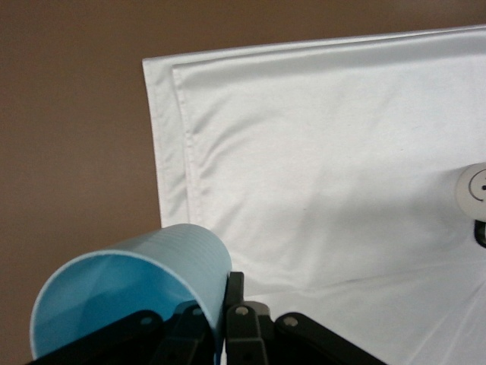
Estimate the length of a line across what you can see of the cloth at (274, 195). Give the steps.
Actual size ≈ 44.4 cm
Edges: (159, 195), (453, 195)
Apparent size = 453 - 159 = 294 px
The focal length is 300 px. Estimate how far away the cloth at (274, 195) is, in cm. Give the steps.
Depth = focal length * actual size / apparent size = 300 * 44.4 / 294 = 45.3 cm
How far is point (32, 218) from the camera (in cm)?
44.5
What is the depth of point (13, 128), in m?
0.437
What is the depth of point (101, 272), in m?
0.154
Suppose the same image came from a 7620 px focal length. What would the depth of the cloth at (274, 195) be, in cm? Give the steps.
Depth = focal length * actual size / apparent size = 7620 * 44.4 / 294 = 1150.8 cm
